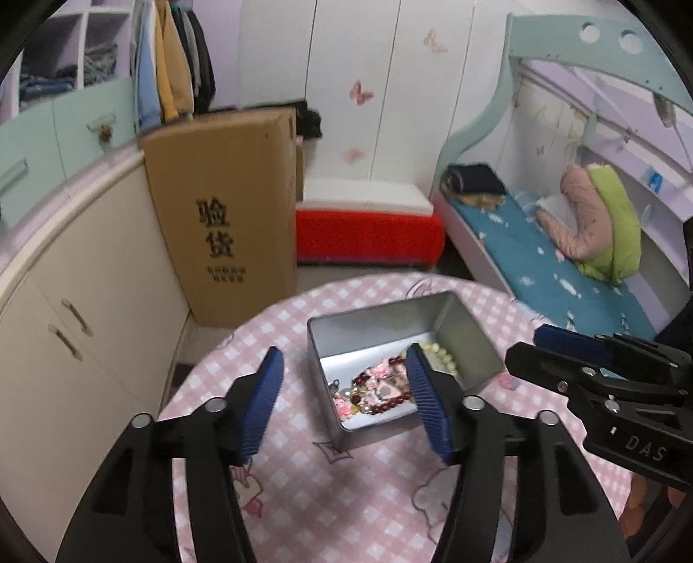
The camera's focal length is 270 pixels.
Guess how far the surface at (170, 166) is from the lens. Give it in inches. 23.8in
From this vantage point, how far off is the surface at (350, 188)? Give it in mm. 1305mm
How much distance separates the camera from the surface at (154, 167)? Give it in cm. 59.4cm
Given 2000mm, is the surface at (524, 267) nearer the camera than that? yes
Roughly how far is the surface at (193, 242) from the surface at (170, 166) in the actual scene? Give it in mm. 280mm
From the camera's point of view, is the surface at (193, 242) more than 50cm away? yes
